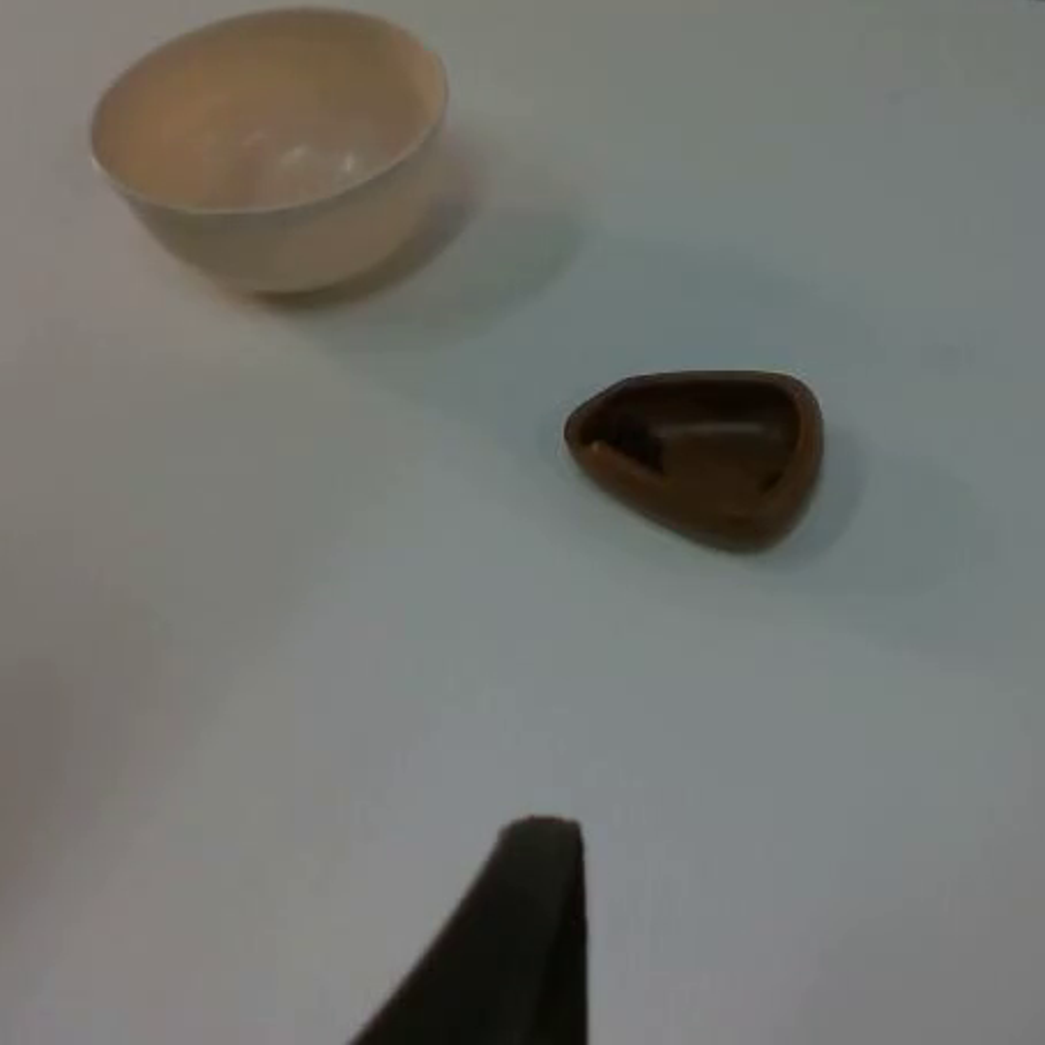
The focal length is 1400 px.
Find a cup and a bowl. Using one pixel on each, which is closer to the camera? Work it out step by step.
Cup: pixel (696, 454), depth ~ 52.4 cm
Bowl: pixel (272, 148), depth ~ 64.3 cm
Compare the depths: 52.4 < 64.3
Answer: cup
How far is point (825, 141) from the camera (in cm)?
65.7
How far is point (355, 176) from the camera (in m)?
0.64
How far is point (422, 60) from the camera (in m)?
0.60
